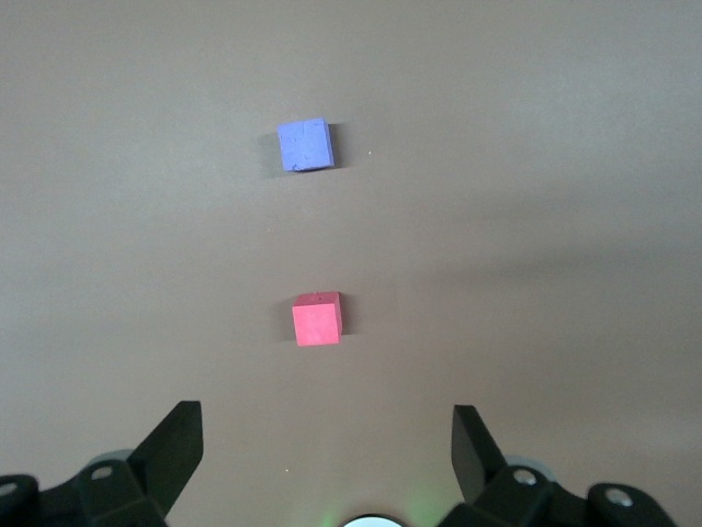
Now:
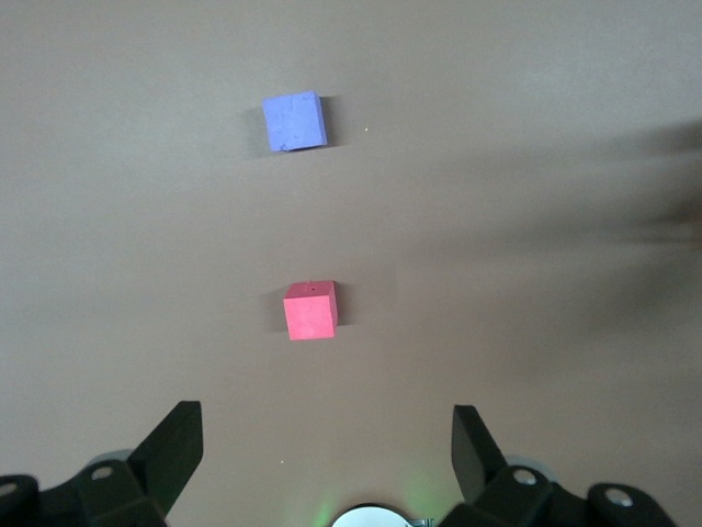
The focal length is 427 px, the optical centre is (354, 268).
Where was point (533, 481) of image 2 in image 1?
on the gripper
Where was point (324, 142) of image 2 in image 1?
[331, 163]
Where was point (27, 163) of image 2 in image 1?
[62, 182]
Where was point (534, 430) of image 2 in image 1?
[532, 440]
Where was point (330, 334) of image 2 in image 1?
[335, 340]
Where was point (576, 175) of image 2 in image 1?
[562, 194]
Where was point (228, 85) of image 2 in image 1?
[246, 113]
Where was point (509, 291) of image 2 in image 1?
[503, 302]
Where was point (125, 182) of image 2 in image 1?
[149, 200]
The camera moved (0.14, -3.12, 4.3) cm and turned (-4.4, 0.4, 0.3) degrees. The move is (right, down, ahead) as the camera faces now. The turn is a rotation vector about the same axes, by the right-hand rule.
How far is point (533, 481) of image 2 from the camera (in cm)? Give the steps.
In image 1: it moves with the camera, so can't triangulate
Estimated depth: about 10.3 cm
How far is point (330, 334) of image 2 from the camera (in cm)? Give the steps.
In image 1: (335, 340)
Lens distortion: small
With the camera's turn undone = (335, 340) rotated by (4.4, -0.4, -0.3) degrees = (333, 307)
Disparity in y = 307 - 334 = -27 px
Pixels from centre = 307 - 268 = 39 px
Depth = (focal length * move down - pixels from centre * move ahead) / disparity = (427 * (-3.12) - 39 * 4.3) / (-27) = (-1332.24 - 167.7) / (-27) = -1499.94 / (-27) = 55.6 cm
